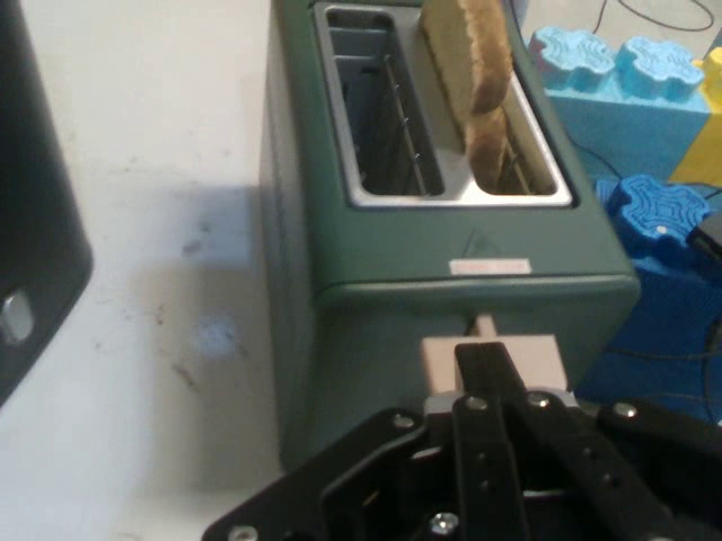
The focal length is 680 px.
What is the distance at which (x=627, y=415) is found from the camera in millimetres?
137

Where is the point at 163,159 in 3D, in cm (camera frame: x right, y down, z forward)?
(-13.4, -7.5, 46.4)

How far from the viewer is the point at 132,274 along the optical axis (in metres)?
0.398

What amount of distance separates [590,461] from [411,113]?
0.680 ft

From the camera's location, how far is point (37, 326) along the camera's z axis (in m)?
0.337

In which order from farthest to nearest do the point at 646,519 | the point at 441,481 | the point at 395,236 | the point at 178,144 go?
1. the point at 178,144
2. the point at 395,236
3. the point at 441,481
4. the point at 646,519

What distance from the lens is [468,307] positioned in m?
0.228

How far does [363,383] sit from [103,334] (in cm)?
17.9

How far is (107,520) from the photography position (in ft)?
1.016

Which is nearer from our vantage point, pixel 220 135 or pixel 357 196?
pixel 357 196

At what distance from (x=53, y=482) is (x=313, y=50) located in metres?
0.228

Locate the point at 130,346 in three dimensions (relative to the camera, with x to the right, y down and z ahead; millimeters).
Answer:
(-124, 41, 367)

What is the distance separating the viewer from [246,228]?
0.434 m

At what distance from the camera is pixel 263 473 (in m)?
0.333

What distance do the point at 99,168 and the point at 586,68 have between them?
0.318 meters

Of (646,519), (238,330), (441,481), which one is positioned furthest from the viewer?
(238,330)

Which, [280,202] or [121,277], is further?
[121,277]

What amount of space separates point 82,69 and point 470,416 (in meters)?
0.478

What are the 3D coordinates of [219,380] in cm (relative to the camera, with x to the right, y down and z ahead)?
(-7.5, 5.9, 36.2)

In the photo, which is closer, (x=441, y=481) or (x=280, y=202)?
(x=441, y=481)

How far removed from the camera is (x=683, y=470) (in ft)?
0.423

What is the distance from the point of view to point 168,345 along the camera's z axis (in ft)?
1.215

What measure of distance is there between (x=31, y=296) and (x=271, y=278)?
11.7 cm
